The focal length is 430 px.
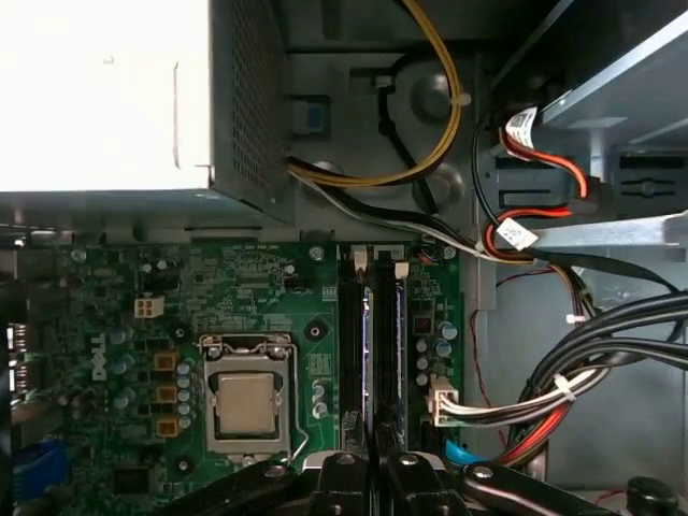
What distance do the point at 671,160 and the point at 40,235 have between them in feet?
1.155

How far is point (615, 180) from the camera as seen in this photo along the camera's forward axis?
237mm

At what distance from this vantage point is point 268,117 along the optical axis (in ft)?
0.542

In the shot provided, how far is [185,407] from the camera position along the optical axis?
0.228 meters

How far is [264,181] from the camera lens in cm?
15.6

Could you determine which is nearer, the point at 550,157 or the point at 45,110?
the point at 45,110

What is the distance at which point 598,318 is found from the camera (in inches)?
7.08

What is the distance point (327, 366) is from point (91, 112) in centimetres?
17.6

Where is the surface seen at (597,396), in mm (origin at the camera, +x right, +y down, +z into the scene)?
(157, 82, 261)

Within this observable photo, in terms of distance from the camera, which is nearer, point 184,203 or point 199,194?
point 199,194

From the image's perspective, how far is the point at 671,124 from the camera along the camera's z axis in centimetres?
17.5

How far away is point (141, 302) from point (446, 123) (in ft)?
0.642

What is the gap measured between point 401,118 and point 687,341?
0.170 meters

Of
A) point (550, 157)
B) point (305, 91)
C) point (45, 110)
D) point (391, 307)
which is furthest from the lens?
point (305, 91)

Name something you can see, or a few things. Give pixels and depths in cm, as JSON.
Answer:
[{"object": "motherboard", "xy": [119, 312], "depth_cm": 23.5}, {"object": "CPU socket", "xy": [248, 403], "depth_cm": 23.0}]

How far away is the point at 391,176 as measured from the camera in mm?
205

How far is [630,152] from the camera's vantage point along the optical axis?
23.2 centimetres

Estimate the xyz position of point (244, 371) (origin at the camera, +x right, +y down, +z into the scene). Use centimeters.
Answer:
(-5.3, 5.8, 23.1)
